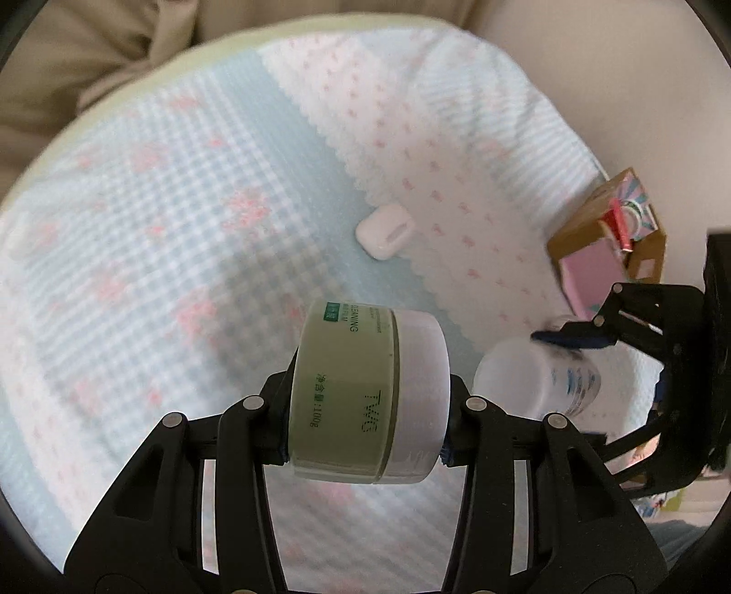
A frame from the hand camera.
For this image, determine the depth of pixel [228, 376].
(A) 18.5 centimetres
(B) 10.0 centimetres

A

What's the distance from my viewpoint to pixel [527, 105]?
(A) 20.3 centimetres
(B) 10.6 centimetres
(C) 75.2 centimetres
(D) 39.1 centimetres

D

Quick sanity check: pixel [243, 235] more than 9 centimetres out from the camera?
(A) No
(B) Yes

B

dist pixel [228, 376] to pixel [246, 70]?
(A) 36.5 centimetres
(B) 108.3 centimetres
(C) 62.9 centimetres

A

